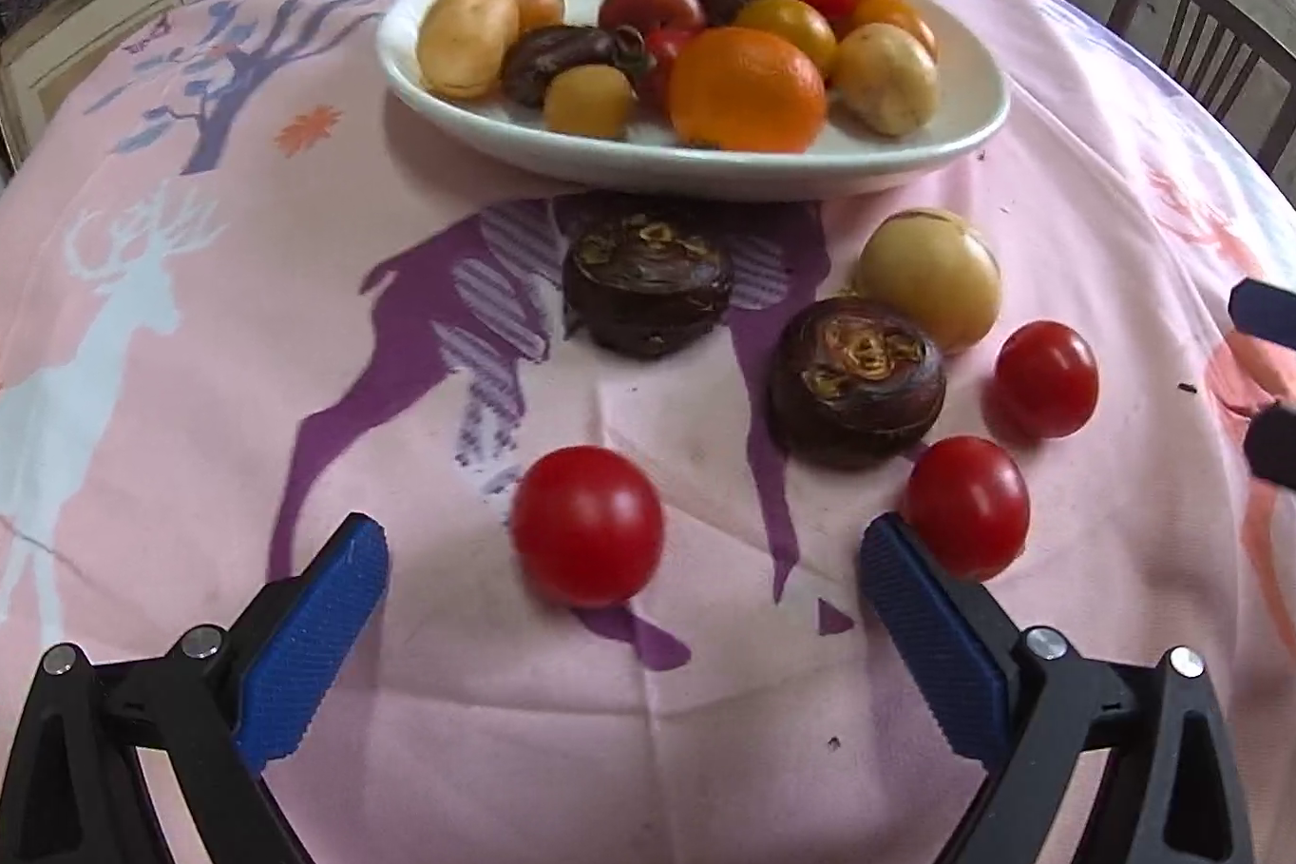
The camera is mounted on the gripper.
Left/right direction to push the red tomato near (584, 523) to the yellow fruit near (796, 21): right.
the depth move for the red tomato near (584, 523) to reach the yellow fruit near (796, 21), relative to the camera, is farther
Going from the white plate near (848, 159) to the red tomato near (584, 523) in camera left/right, up/down and forward/back terms: 6cm left, 8cm down and 3cm back.
Looking at the image, the yellow fruit near (796, 21) is positioned relative to the red tomato near (584, 523) in this vertical direction: up.
